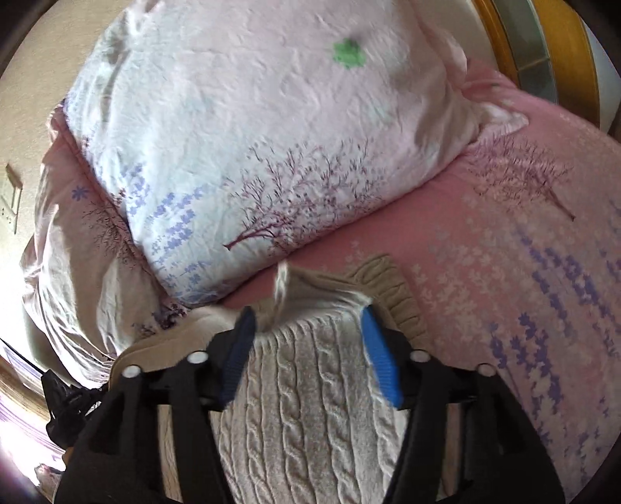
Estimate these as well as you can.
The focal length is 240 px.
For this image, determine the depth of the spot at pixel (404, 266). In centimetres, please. The spot at pixel (404, 266) sits about 16.1 centimetres away.
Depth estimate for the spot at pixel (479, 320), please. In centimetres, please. I'd estimate 10.9 centimetres.
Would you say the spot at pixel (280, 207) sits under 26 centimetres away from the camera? Yes.
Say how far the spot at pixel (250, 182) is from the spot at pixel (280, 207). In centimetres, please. About 3.0 centimetres apart.
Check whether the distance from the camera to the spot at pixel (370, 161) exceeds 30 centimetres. No.
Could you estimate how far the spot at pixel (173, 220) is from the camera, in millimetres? Approximately 188 millimetres.
